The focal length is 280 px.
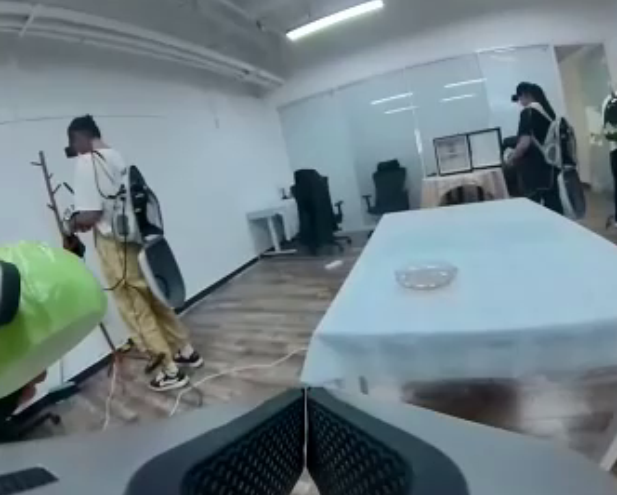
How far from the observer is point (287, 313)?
7.510 ft

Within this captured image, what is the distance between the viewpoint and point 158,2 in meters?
2.351

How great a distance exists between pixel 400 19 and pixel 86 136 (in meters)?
4.307

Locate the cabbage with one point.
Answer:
[21, 319]

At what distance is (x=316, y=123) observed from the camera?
430.0cm

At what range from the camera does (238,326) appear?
7.406 feet

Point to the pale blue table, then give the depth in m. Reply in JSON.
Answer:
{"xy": [521, 285], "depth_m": 0.525}

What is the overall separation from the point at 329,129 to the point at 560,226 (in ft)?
13.001

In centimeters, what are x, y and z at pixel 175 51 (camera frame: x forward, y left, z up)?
(243.5, 139.8, 204.6)

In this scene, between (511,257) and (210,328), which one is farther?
(210,328)

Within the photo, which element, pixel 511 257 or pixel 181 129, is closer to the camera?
pixel 511 257

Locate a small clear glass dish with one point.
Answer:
(426, 272)

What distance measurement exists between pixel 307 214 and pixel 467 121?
269.8 centimetres

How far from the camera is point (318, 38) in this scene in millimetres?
3827

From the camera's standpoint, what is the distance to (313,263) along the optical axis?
340.5 centimetres

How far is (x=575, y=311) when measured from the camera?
1.253ft

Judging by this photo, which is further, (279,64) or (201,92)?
(279,64)

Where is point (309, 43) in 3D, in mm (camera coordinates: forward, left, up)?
(3906, -1, 3250)

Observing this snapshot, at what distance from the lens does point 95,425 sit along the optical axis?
132.7 cm

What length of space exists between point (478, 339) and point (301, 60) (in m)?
4.822
